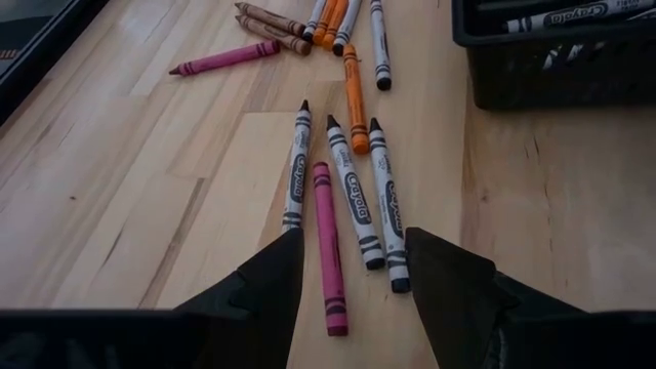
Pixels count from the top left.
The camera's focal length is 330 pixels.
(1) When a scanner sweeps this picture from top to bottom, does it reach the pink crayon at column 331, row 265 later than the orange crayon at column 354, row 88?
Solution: Yes.
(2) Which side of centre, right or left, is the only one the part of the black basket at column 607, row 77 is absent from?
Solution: Left.
